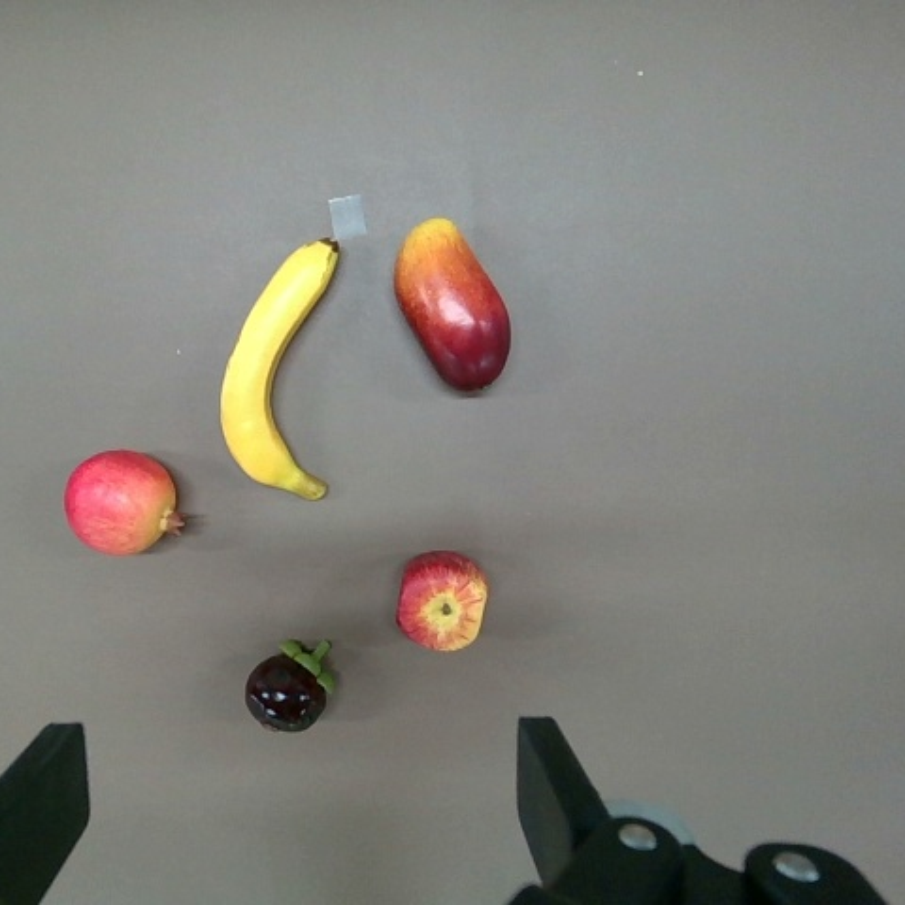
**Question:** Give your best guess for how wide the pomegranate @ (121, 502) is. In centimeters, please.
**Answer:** 7.8 cm wide.

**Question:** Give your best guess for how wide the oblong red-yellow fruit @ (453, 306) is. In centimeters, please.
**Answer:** 6.3 cm wide.

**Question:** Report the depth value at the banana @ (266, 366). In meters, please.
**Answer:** Somewhere near 0.521 m.

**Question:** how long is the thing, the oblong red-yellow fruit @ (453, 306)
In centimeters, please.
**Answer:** Around 11.3 cm long.

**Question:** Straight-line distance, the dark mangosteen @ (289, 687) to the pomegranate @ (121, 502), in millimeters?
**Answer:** It comes to 181 mm.

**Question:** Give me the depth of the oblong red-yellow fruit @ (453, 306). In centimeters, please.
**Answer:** About 48.7 cm from the camera.

